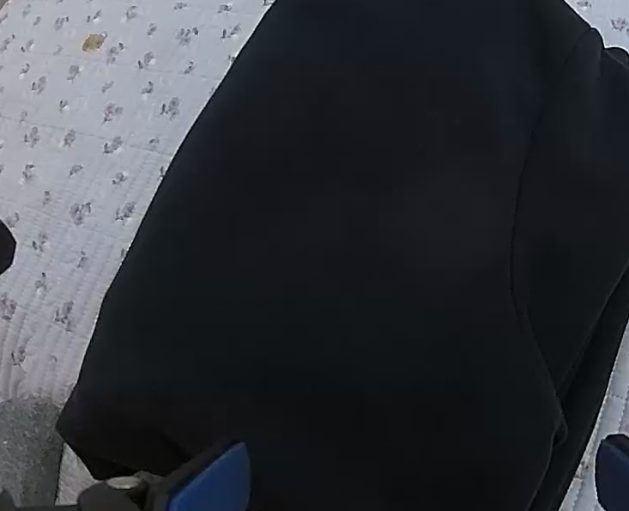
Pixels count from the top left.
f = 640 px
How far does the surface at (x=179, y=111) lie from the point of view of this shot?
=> 0.437 m
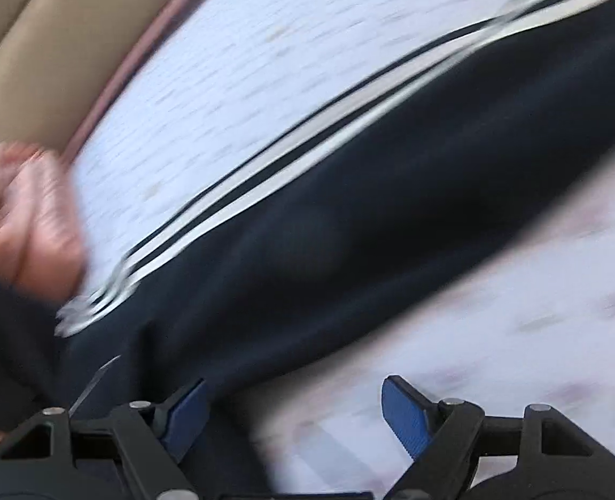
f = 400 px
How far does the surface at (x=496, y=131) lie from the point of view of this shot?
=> 0.165 m
